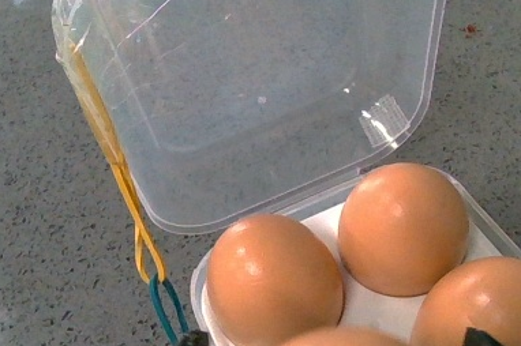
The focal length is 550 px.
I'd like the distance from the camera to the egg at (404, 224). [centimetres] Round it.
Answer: Approximately 16 centimetres.
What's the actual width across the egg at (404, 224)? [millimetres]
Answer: Approximately 41 millimetres.
